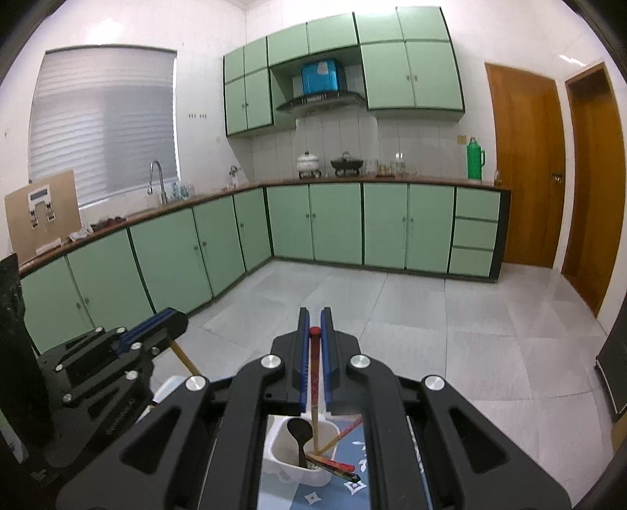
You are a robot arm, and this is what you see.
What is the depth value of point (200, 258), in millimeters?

It's roughly 1571 mm from the lens.

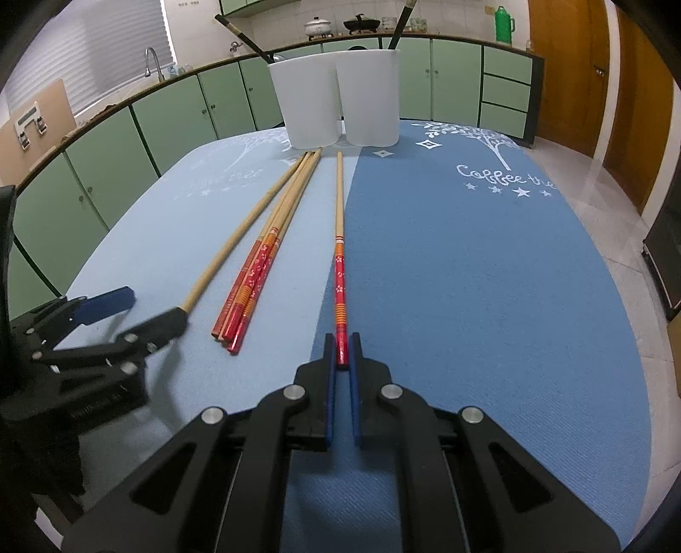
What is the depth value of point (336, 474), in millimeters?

It's roughly 87 mm from the lens.

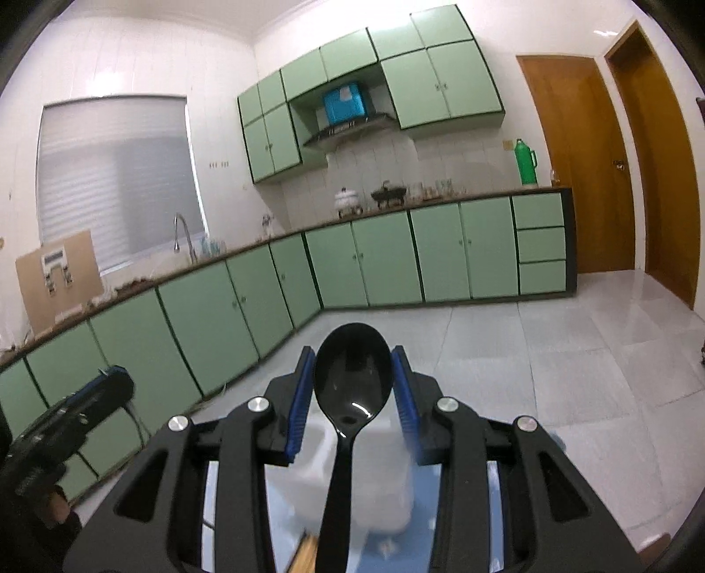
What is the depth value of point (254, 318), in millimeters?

It's roughly 1715 mm from the lens.

